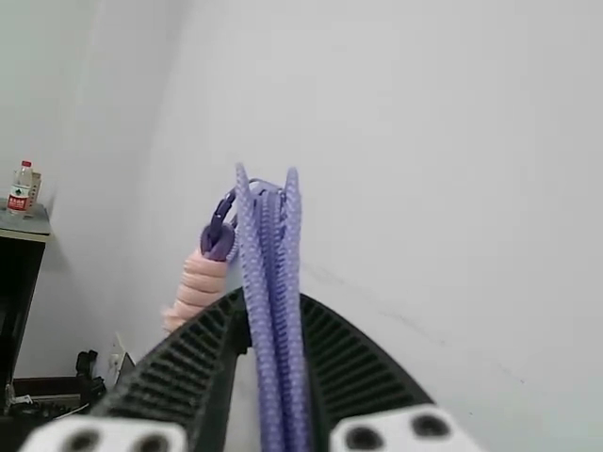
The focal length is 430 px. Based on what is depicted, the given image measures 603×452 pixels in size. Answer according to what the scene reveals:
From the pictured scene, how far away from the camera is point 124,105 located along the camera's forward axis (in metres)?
1.395

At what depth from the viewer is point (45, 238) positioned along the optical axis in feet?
4.410

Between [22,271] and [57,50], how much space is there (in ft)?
2.452

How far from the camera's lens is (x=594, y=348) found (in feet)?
1.319

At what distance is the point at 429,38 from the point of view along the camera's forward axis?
602 mm

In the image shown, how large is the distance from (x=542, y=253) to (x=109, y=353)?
1.283 m

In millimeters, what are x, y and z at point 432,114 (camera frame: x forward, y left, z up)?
(579, -186, 145)

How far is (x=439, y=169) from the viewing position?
55.9cm

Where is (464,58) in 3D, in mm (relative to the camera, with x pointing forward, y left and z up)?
(553, -217, 211)

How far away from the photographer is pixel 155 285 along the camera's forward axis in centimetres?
116.7

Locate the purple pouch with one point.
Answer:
(268, 244)

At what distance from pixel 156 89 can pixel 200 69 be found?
10.83 inches

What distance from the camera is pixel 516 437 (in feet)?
1.457

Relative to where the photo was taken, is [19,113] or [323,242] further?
[19,113]

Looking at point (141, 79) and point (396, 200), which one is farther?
point (141, 79)

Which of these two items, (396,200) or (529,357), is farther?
(396,200)

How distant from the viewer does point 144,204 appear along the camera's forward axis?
4.310ft

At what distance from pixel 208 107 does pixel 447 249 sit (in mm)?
779
